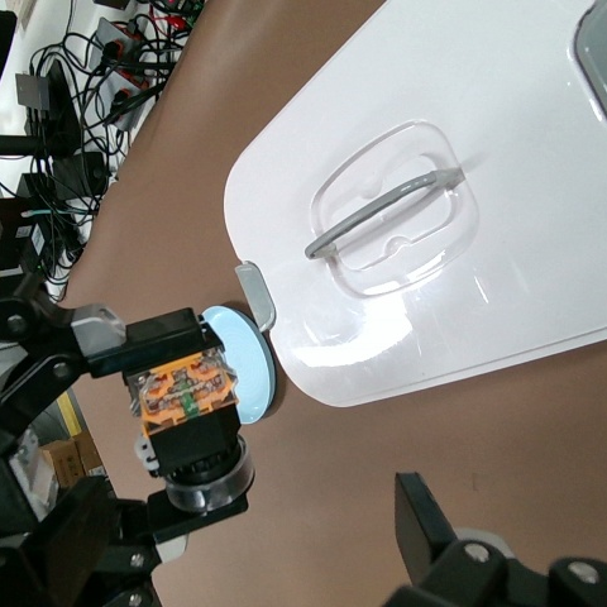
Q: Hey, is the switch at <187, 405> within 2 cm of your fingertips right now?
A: No.
